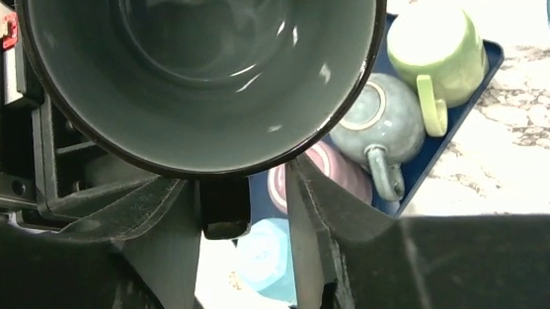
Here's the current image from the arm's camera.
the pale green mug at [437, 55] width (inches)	3.1
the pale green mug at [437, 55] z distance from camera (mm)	357
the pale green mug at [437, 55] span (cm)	11.3
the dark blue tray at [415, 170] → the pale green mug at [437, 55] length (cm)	12.5
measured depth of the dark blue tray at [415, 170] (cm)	40.8
